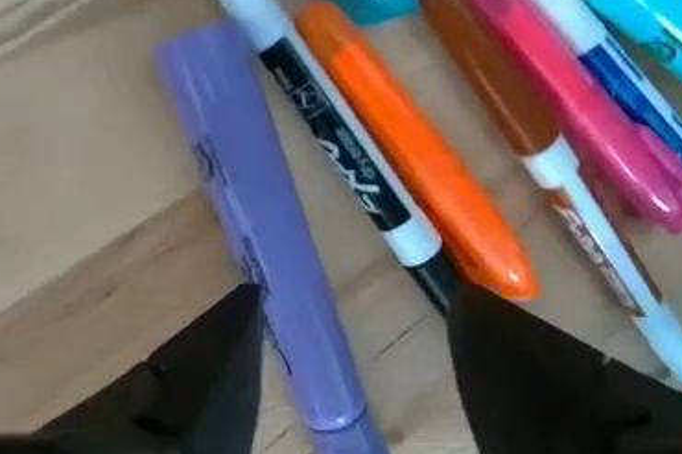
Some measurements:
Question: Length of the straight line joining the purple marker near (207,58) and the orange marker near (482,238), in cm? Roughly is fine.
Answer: Roughly 7 cm.

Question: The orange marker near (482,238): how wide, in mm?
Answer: Roughly 12 mm.

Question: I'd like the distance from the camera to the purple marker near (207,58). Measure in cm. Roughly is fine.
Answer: Roughly 11 cm.

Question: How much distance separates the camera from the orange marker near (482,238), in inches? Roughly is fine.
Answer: Roughly 5 in.

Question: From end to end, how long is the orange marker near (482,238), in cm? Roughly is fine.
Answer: Roughly 8 cm.

